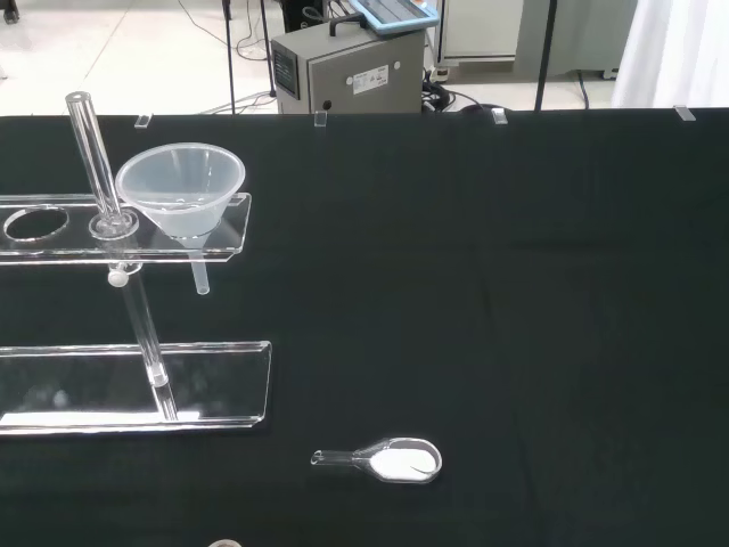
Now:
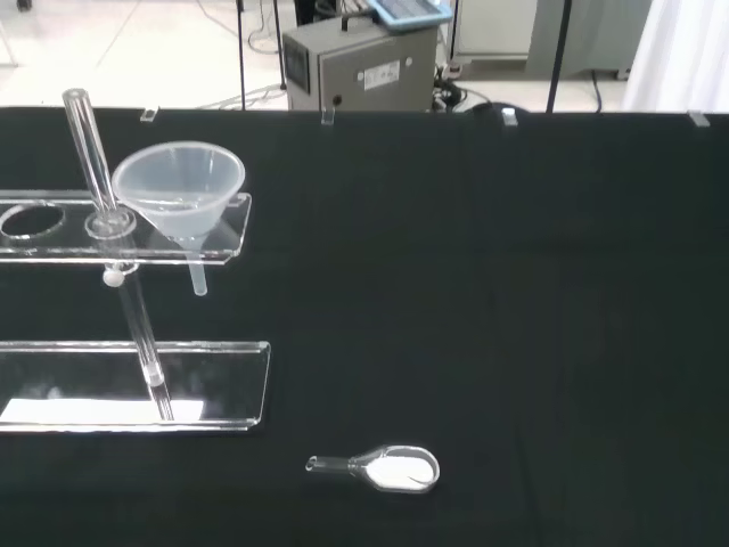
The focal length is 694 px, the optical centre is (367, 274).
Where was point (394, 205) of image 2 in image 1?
[389, 205]
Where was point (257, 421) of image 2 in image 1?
[261, 418]
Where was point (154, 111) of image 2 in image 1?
[148, 117]
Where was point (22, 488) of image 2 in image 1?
[30, 489]
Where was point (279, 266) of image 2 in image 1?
[278, 266]
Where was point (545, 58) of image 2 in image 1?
[531, 59]
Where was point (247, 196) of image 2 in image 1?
[247, 195]
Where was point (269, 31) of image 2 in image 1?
[257, 38]
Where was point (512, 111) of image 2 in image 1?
[501, 110]
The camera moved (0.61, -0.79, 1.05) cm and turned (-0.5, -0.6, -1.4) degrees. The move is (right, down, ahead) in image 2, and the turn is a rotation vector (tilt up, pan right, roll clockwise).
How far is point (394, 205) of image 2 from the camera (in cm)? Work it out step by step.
Same point in image 1: (389, 205)
Lens distortion: small
Corrected for the turn = (389, 205) rotated by (0.5, 0.6, 1.4) degrees = (398, 199)
Parallax in y = 199 - 205 = -6 px, too small to triangulate
Estimated depth ≈ 85.6 cm
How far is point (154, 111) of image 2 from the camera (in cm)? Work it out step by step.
Same point in image 1: (148, 117)
Lens distortion: small
Corrected for the turn = (148, 117) rotated by (0.5, 0.6, 1.4) degrees = (159, 106)
Parallax in x = 159 - 154 = 5 px, too small to triangulate
Estimated depth ≈ 103.1 cm
